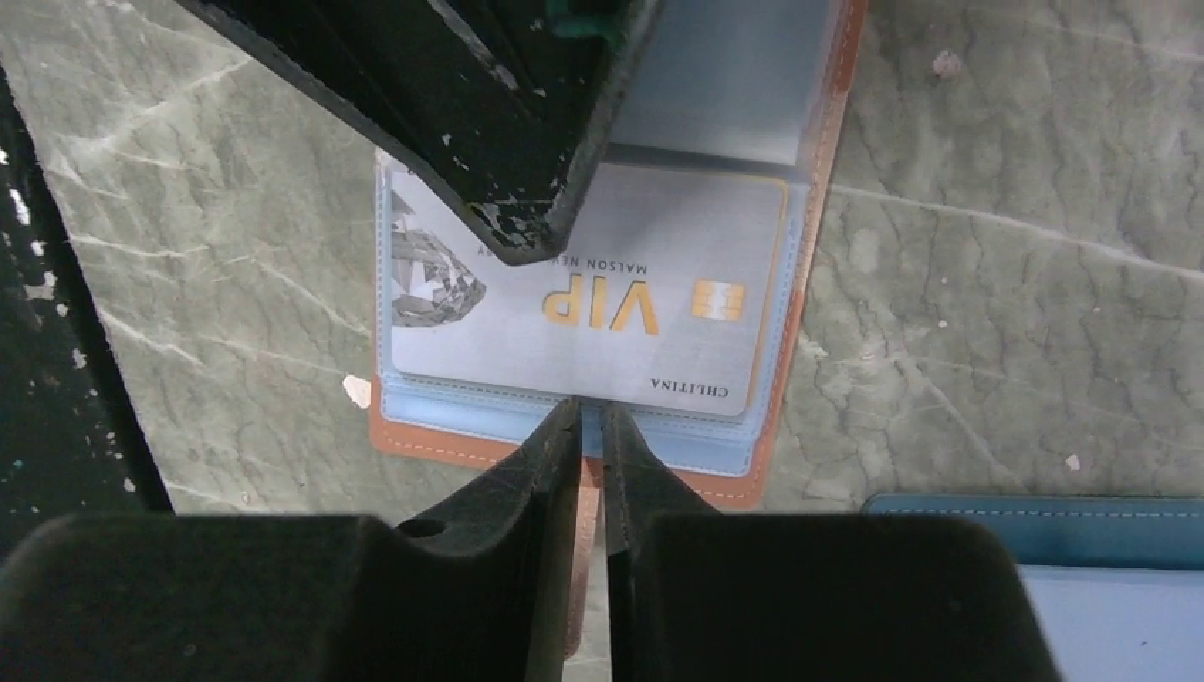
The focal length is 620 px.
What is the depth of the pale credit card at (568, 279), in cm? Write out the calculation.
Real span: about 8.8 cm
Opposite edges: (391, 262), (765, 299)
Apparent span = sqrt((765 - 391)^2 + (299 - 262)^2) = 376 px
Depth = focal length * real span / apparent span = 620 * 8.8 / 376 = 14.5 cm
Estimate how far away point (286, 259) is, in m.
0.160
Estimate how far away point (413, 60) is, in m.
0.085
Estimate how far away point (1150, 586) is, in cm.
13.9
